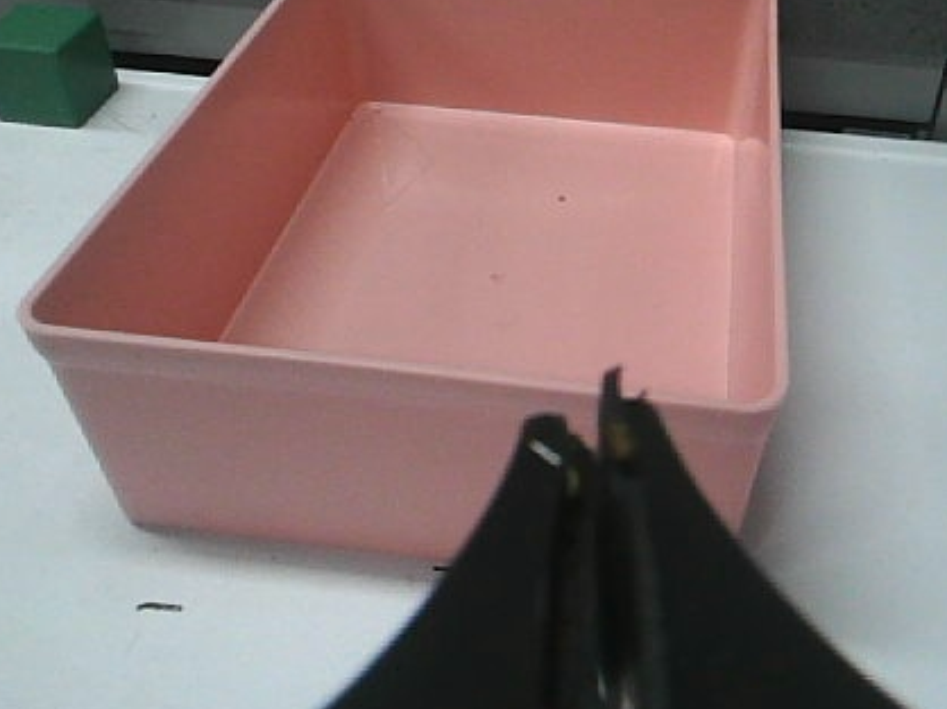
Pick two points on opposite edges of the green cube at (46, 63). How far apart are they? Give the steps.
Real span ≈ 6.6 cm
Opposite edges: (46, 5), (46, 123)
Span in the image = 123 - 5 = 118 px
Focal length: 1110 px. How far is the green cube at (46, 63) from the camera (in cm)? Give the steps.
Depth = focal length * real span / span in the image = 1110 * 6.6 / 118 = 62.1 cm
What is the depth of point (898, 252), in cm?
54.9
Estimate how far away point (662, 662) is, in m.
0.071
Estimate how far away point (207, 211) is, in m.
0.465
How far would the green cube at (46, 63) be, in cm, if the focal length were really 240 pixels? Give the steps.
Depth = focal length * real span / span in the image = 240 * 6.6 / 118 = 13.4 cm
